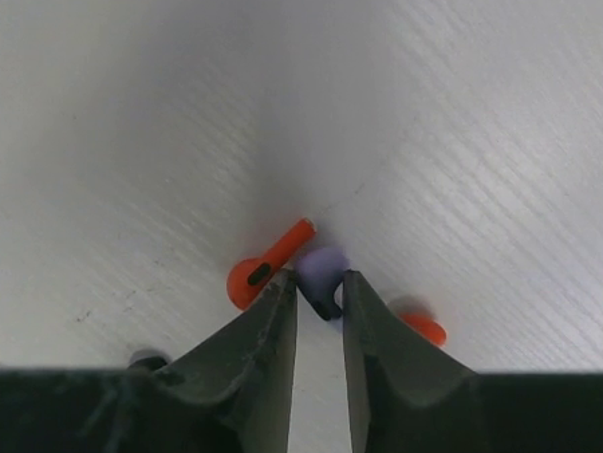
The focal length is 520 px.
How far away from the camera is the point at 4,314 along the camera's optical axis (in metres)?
0.171

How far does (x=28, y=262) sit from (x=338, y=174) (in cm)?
9.9

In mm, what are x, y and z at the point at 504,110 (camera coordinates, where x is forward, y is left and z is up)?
(135, -54, 31)

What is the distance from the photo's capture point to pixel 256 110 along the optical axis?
139 millimetres

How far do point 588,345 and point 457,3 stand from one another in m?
0.113

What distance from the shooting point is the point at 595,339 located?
0.528ft

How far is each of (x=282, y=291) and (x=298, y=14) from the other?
6.8cm

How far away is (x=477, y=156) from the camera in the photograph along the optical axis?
14.0cm

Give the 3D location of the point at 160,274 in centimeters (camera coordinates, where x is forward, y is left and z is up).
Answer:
(16.1, 4.3, -1.4)

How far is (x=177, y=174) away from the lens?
14.8 centimetres

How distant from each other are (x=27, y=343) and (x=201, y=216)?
7.7 cm

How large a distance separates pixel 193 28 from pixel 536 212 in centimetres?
10.6

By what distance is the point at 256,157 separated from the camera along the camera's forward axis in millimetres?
144

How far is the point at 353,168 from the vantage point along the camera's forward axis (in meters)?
0.144

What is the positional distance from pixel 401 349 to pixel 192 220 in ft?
0.276

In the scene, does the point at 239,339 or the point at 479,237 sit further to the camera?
the point at 479,237

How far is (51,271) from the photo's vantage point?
0.163 m

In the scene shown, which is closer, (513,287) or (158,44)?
(158,44)

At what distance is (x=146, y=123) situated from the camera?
0.143 meters

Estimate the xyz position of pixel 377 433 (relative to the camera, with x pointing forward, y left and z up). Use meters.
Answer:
(0.068, -0.010, -0.027)

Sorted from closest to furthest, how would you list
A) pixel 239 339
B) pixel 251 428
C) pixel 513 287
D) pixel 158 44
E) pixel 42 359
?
1. pixel 251 428
2. pixel 239 339
3. pixel 158 44
4. pixel 513 287
5. pixel 42 359

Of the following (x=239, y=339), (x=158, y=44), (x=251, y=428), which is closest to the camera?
(x=251, y=428)

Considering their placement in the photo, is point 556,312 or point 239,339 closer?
point 239,339
